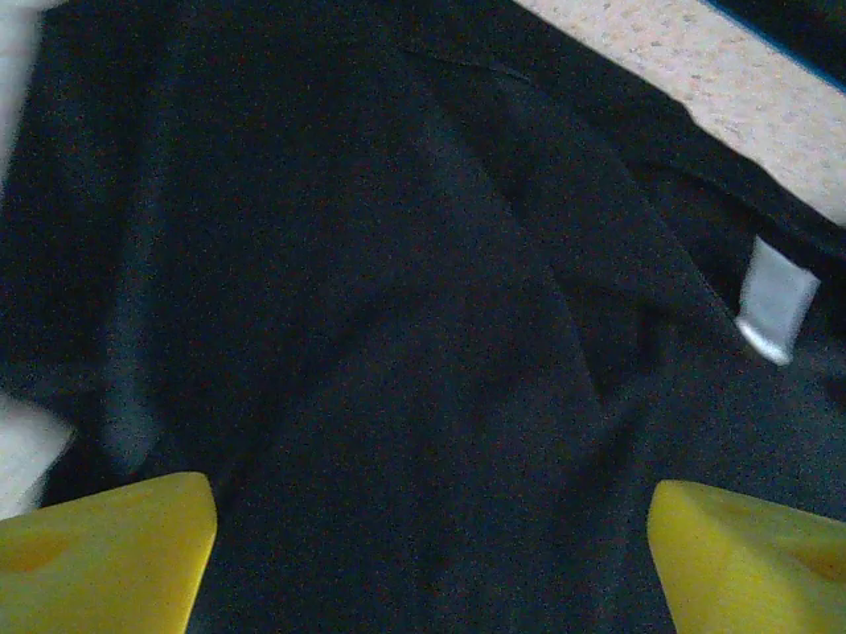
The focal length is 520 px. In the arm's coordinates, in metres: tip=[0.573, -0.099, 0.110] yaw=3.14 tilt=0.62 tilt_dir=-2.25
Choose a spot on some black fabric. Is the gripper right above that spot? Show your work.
Black fabric: at (442, 258)
Going straight down, the gripper lands at: (326, 419)
Gap right in the image ≈ 0.041 m
Gap up in the image ≈ 0.056 m
Image right, in the arm's axes = (cos(yaw), sin(yaw)) = (cos(3.14), sin(3.14)) = (-1.000, 0.002)
Image up, in the arm's axes = (-sin(yaw), cos(yaw)) = (-0.002, -1.000)
Move = gap right × image right + gap up × image up = 0.041 × (-1.000, 0.002) + 0.056 × (-0.002, -1.000) = (-0.041, -0.056) m
Target = tip + move = (0.573, -0.099) + (-0.041, -0.056) = (0.532, -0.155) m
Length of the move = √((-0.041)² + (-0.056)²) = 0.069 m
Lined up (within 0.02 m)? 0.069 ≥ 0.02, so no
